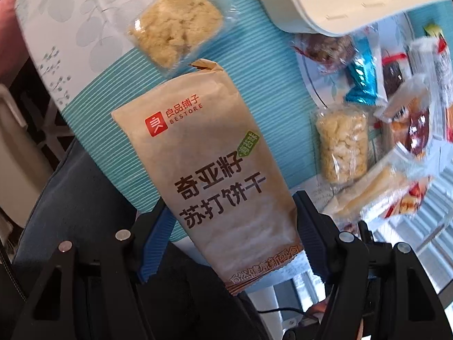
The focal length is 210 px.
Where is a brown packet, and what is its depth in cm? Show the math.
Pixel: (194, 134)
Edges: (168, 206), (267, 145)
Apparent size = √((267 - 168)² + (206 - 145)²) = 116 px
True size ≈ 5.4 cm
Distance = focal length × true size / apparent size = 210 × 5.4 / 116 = 9.8 cm
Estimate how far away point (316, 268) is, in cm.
7.1
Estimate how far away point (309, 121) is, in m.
0.225
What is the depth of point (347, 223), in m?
0.236
